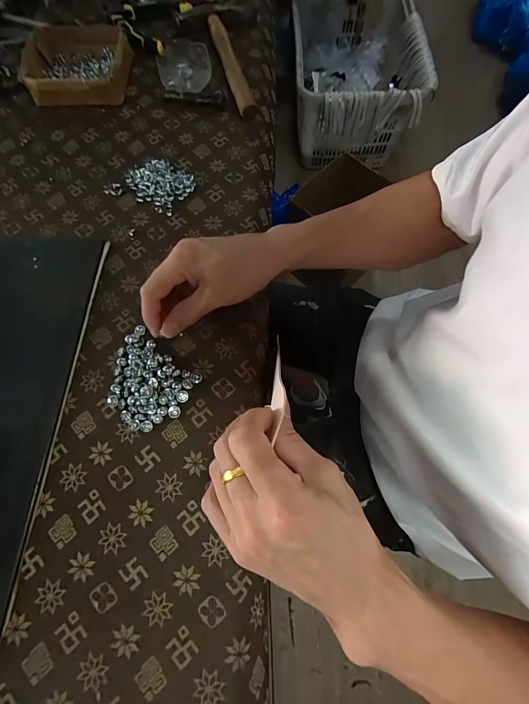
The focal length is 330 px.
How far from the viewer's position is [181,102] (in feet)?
1.463

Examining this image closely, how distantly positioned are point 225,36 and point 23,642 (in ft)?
2.472

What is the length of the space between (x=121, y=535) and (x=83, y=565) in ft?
0.123

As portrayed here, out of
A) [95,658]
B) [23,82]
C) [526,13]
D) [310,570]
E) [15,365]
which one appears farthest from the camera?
[526,13]

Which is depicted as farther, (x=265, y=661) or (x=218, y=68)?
(x=218, y=68)

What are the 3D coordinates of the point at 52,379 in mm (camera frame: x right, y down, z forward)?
(-225, 28, 342)

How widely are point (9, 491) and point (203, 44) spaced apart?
2.002 feet

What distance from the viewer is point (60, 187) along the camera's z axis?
415 millimetres

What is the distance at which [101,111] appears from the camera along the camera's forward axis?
0.449 metres

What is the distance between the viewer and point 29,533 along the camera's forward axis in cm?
30.0

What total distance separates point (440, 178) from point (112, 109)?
452mm

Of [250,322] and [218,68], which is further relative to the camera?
[218,68]

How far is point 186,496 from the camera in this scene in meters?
0.311

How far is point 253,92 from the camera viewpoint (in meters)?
0.458

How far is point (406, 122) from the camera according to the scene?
114.0 centimetres

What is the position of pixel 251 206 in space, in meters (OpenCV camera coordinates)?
(-0.017, -0.188, 0.410)

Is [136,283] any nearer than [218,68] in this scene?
Yes

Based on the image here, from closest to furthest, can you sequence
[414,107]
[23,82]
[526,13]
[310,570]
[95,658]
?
[310,570] → [95,658] → [23,82] → [414,107] → [526,13]

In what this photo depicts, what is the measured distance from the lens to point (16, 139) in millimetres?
430

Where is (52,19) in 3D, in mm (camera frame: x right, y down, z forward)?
(-355, -556, 508)

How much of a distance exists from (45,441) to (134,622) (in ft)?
0.590

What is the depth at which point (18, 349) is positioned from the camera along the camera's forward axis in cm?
34.3

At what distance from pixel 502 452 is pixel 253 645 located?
0.256m
